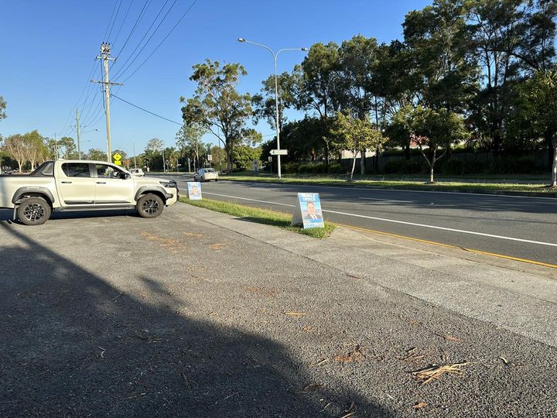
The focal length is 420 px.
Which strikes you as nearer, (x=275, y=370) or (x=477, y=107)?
(x=275, y=370)

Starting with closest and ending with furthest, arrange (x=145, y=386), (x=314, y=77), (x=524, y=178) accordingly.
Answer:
(x=145, y=386) < (x=524, y=178) < (x=314, y=77)

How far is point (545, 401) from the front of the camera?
2762 mm

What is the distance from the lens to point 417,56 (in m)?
39.5

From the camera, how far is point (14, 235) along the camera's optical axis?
371 inches

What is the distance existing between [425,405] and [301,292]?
7.95ft

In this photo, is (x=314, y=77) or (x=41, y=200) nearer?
(x=41, y=200)

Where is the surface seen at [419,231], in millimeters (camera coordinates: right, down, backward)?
(3496, 546, -10305)

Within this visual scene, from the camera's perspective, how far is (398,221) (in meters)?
11.9

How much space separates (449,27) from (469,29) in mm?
3454

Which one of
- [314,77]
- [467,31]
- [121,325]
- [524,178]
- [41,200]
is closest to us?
[121,325]

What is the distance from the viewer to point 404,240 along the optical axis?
9.10m

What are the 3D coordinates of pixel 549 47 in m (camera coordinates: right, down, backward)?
(21.57, -12.83, -33.09)

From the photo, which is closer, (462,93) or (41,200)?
(41,200)

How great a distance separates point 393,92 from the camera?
137 feet

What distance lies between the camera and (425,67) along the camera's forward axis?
38.7 m

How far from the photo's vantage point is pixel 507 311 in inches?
170

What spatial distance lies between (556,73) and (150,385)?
74.1ft

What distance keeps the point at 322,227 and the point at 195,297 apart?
5.02 metres

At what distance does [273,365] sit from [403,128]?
2490 centimetres

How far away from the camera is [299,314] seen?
436 centimetres

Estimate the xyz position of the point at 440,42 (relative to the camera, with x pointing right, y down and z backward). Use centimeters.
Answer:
(1472, -1507, -3778)

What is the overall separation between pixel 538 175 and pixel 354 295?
3279 centimetres
